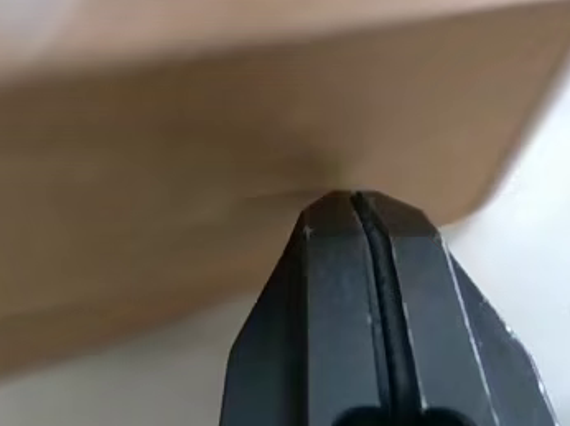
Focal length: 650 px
From where this photo was taken, how far away is point (297, 260)? Answer in millimeters. Roughly is fine. -> ~72 millimeters
Tell me which of point (516, 63) and point (392, 298) is more distant from the lens. -> point (516, 63)
Please tell me the depth of point (552, 17) as seen from the camera. Answer in millimeters. Roughly is fine. -> ~93 millimeters
Estimate, in the real 3D scene, the distance from point (325, 138) to point (415, 30). Answer in millimeters. Roughly is fine. -> ~18 millimeters
